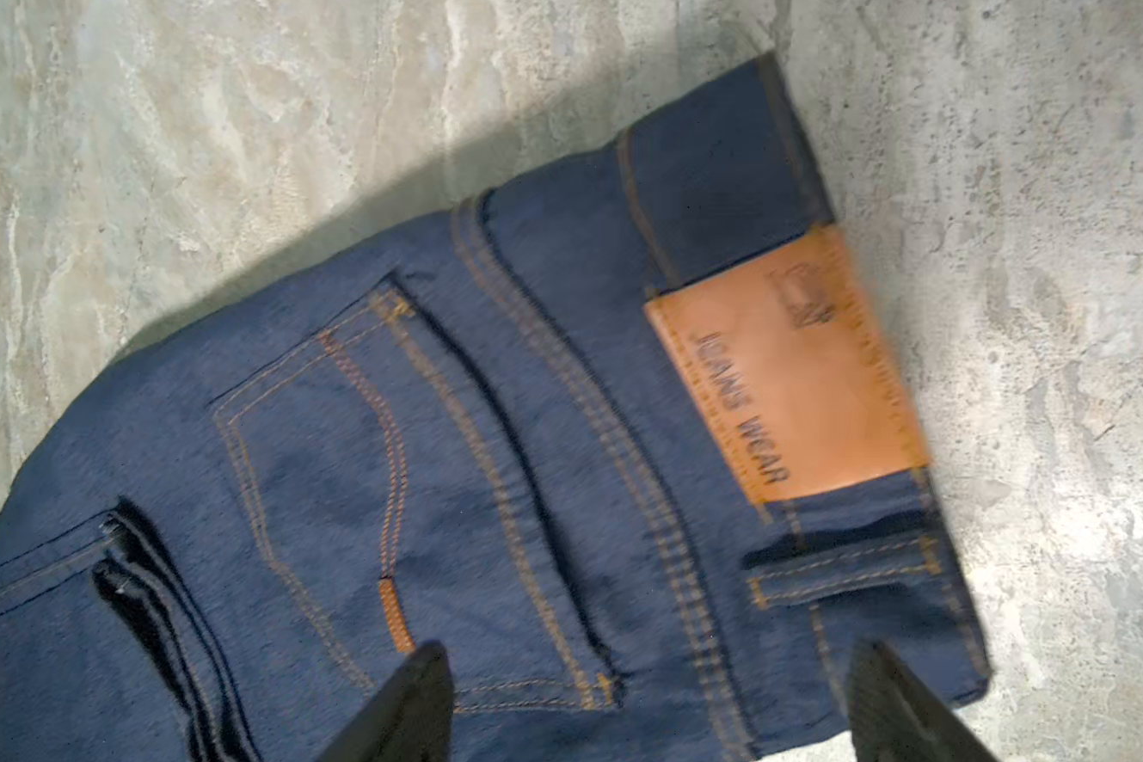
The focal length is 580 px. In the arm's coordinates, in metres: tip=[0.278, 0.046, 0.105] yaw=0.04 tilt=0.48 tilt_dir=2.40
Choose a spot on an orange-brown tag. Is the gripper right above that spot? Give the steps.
Orange-brown tag: pixel (771, 337)
Going straight down, the gripper lands at: (739, 485)
Gap right in the picture ≈ 0.009 m
Gap up in the picture ≈ 0.044 m
Picture right, in the arm's axes = (cos(yaw), sin(yaw)) = (cos(0.04), sin(0.04)) = (0.999, 0.040)
Picture up, in the arm's axes = (-sin(yaw), cos(yaw)) = (-0.040, 0.999)
Move = gap right * picture right + gap up * picture up = 0.009 * (0.999, 0.040) + 0.044 * (-0.040, 0.999) = (0.007, 0.044) m
Target = tip + move = (0.278, 0.046) + (0.007, 0.044) = (0.285, 0.090) m
Distance to move = sqrt(0.007^2 + 0.044^2) = 0.045 m
Lined up (within 0.02 m)? 0.045 >= 0.02, so no
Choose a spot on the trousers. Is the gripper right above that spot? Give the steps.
Trousers: pixel (410, 451)
Going straight down, the gripper lands at: (739, 485)
Gap right in the picture ≈ -0.118 m
Gap up in the picture ≈ -0.001 m
Picture right, in the arm's axes = (cos(yaw), sin(yaw)) = (cos(0.04), sin(0.04)) = (0.999, 0.040)
Picture up, in the arm's axes = (-sin(yaw), cos(yaw)) = (-0.040, 0.999)
Move = gap right * picture right + gap up * picture up = -0.118 * (0.999, 0.040) + (-0.001) * (-0.040, 0.999) = (-0.118, -0.006) m
Target = tip + move = (0.278, 0.046) + (-0.118, -0.006) = (0.160, 0.040) m
Distance to move = sqrt((-0.118)^2 + (-0.006)^2) = 0.118 m
Lined up (within 0.02 m)? 0.118 >= 0.02, so no
